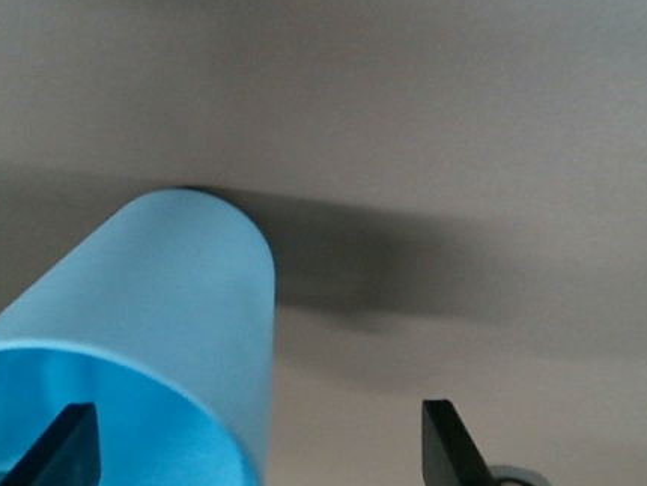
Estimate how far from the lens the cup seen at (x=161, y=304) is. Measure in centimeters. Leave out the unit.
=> 12.9
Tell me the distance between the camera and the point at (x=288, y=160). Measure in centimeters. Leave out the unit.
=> 17.1
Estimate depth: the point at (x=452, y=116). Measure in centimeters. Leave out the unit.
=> 16.0
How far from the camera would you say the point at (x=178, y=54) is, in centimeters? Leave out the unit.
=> 15.6
